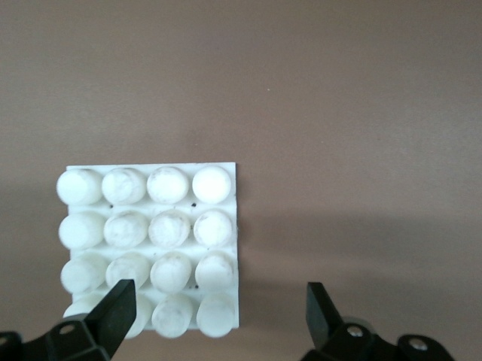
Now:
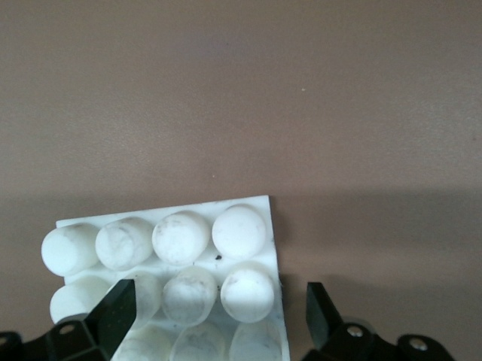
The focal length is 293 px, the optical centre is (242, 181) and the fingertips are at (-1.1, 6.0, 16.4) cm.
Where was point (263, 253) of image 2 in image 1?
[228, 203]
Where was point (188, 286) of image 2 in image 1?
[171, 219]
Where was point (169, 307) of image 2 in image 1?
[155, 233]
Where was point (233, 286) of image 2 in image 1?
[204, 220]
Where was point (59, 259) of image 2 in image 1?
[71, 192]
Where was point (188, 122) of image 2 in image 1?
[181, 102]
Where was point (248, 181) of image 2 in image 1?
[222, 151]
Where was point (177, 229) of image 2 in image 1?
[167, 176]
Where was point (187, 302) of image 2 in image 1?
[168, 231]
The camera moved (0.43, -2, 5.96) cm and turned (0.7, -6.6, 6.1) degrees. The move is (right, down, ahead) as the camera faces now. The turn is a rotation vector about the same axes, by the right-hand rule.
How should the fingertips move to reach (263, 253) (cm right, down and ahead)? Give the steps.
Same point in image 1: (228, 203)
Lens distortion: small
Without the rotation = (228, 203) rotated by (-0.7, 6.6, -6.1) degrees = (264, 206)
Parallax in y = 206 − 253 = -47 px
Pixels from centre = 206 − 181 = 25 px
Depth = (focal length × move down − pixels from centre × move ahead) ÷ parallax = (293 × (-2) − 25 × 5.96) ÷ (-47) = (-586 − 149) ÷ (-47) = -735 ÷ (-47) = 15.6 cm
Right of the camera = (x − centre x) × depth ÷ focal length = (263 − 242) × 15.6 ÷ 293 = 1.1 cm
Down from the camera = (y − centre y) × depth ÷ focal length = (253 − 181) × 15.6 ÷ 293 = 3.8 cm
Offset = (right, down, depth) − fingertips = (1.1, 3.8, 15.6) − (-1.1, 6.0, 16.4) = (2.2, -2.2, -0.8) cm
Between the fingers? no
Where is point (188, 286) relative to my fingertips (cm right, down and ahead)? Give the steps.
Same point in image 1: (171, 219)
Lens distortion: small
Without the rotation = (171, 219) rotated by (-0.7, 6.6, -6.1) degrees = (210, 227)
Parallax in y = 227 − 286 = -59 px
Pixels from centre = 227 − 181 = 46 px
Depth = (focal length × move down − pixels from centre × move ahead) ÷ parallax = (293 × (-2) − 46 × 5.96) ÷ (-59) = (-586 − 274.16) ÷ (-59) = -860.16 ÷ (-59) = 14.6 cm
Right of the camera = (x − centre x) × depth ÷ focal length = (188 − 242) × 14.6 ÷ 293 = -2.7 cm
Down from the camera = (y − centre y) × depth ÷ focal length = (286 − 181) × 14.6 ÷ 293 = 5.2 cm
Offset = (right, down, depth) − fingertips = (-2.7, 5.2, 14.6) − (-1.1, 6.0, 16.4) = (-1.6, -0.8, -1.8) cm
Between the fingers? yes
